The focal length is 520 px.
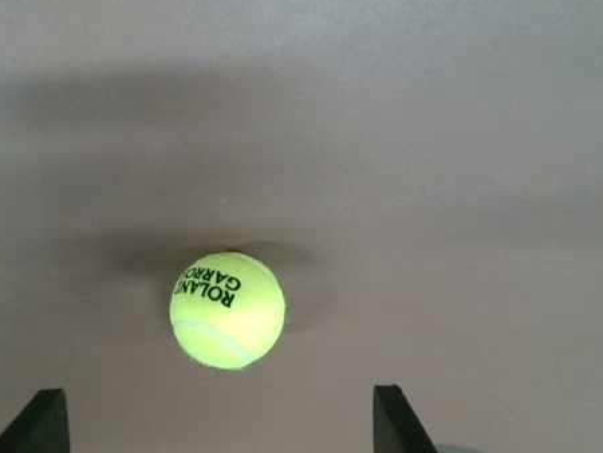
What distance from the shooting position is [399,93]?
1.006ft

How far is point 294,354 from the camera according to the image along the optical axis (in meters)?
0.36

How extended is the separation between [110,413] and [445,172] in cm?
28.6

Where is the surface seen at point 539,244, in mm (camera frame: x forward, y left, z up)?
(351, -154, -11)

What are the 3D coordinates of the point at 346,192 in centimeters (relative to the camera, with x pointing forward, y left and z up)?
(32.6, -2.7, 2.1)

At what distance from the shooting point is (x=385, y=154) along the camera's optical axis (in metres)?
0.32

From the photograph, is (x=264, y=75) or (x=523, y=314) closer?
(x=264, y=75)

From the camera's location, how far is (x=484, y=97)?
31.3 centimetres

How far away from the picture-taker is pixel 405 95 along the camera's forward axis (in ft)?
1.01

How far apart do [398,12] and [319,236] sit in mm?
140

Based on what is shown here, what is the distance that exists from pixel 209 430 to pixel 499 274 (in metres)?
0.23

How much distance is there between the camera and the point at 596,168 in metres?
0.34

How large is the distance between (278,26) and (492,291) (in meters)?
0.22

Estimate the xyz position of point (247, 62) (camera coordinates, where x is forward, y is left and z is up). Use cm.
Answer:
(29.2, 3.1, 9.4)

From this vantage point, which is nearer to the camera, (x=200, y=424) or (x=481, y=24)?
(x=481, y=24)

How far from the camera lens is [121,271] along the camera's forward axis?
33.1 centimetres

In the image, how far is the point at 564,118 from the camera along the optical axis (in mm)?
322

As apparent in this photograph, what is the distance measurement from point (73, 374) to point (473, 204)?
294 millimetres

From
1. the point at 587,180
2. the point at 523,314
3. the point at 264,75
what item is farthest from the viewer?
the point at 523,314

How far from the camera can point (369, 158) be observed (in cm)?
31.9

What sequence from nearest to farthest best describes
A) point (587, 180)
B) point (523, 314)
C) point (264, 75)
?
point (264, 75) < point (587, 180) < point (523, 314)

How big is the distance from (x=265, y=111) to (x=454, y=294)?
176 mm
